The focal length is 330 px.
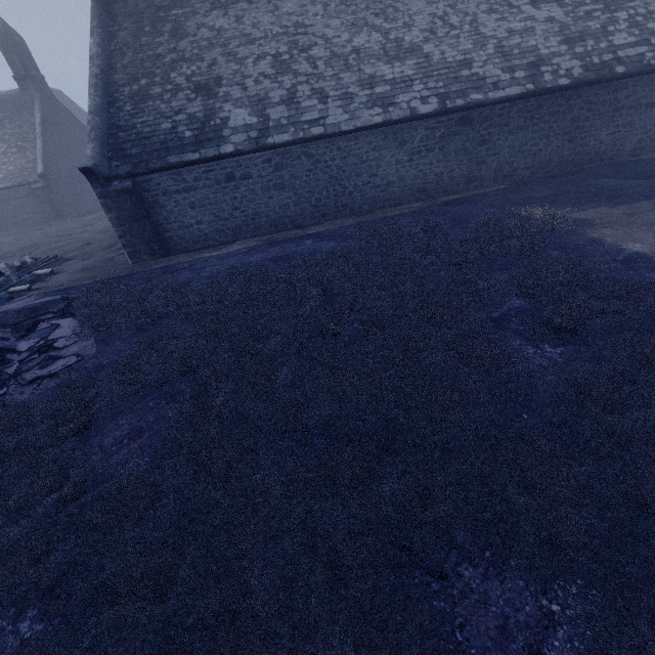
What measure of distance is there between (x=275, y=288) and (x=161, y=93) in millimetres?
9428

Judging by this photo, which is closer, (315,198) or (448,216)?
(448,216)

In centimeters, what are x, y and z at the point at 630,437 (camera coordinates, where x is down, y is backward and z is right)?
(111, -329, 305)

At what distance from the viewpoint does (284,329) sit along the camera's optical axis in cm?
573

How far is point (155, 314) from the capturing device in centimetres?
755

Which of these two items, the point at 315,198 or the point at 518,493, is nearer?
the point at 518,493

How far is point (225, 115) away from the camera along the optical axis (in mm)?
11133

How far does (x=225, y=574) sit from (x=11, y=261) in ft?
66.9

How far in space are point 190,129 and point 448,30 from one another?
32.3 feet

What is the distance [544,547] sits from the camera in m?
2.64

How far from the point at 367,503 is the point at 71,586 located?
2978 mm

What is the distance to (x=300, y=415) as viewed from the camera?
13.6 ft

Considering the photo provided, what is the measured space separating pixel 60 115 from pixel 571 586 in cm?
4012

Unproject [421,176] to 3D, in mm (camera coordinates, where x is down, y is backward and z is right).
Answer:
(-5589, -12125, 3467)

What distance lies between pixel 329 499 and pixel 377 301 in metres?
3.99

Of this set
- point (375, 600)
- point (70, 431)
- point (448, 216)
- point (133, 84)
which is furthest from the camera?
point (133, 84)

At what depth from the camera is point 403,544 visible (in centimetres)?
299

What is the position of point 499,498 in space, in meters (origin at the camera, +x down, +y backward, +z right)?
(1.52, -2.91, 1.53)

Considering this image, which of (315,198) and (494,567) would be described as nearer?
(494,567)

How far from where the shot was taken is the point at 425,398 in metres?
3.92

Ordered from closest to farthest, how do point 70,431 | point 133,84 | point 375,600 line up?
point 375,600 → point 70,431 → point 133,84

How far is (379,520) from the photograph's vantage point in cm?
296

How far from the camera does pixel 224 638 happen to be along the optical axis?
2.32 m
